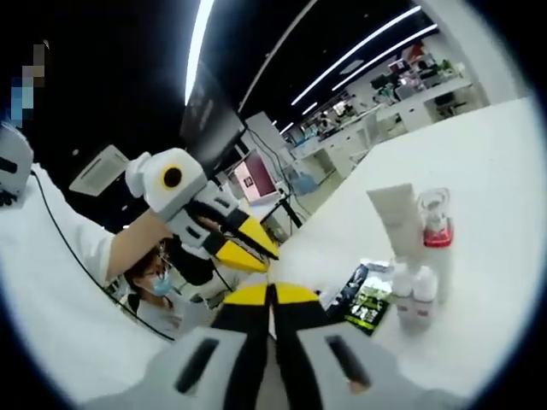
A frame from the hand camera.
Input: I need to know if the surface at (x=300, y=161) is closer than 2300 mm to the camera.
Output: No
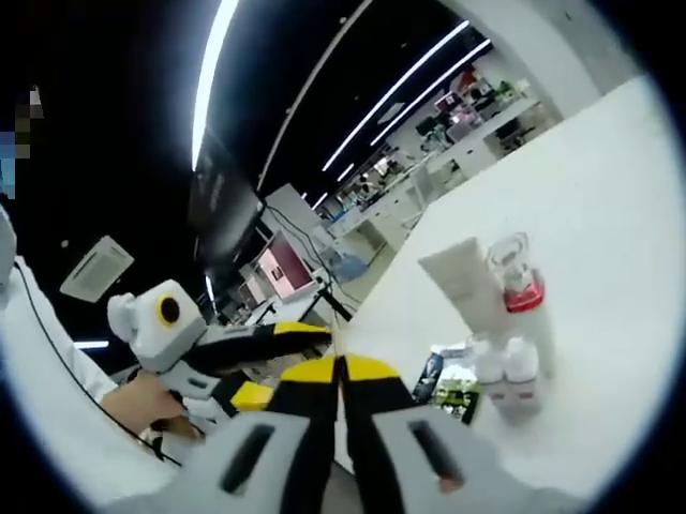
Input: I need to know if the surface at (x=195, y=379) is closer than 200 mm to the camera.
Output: Yes
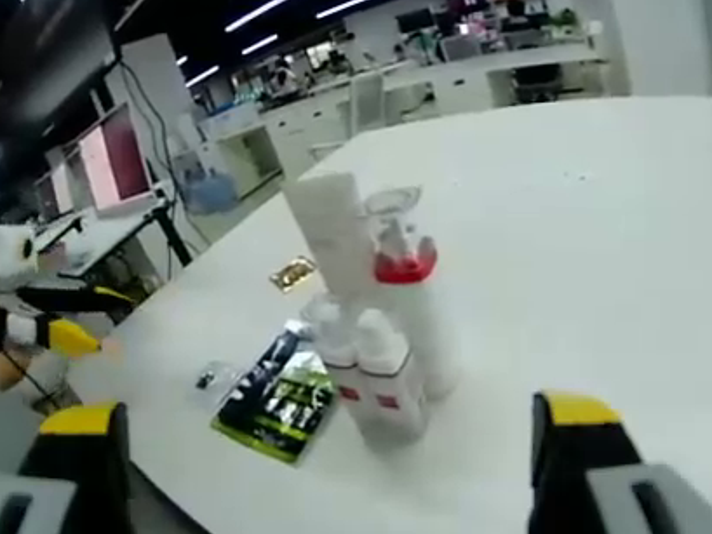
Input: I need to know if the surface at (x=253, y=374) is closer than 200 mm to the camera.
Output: No
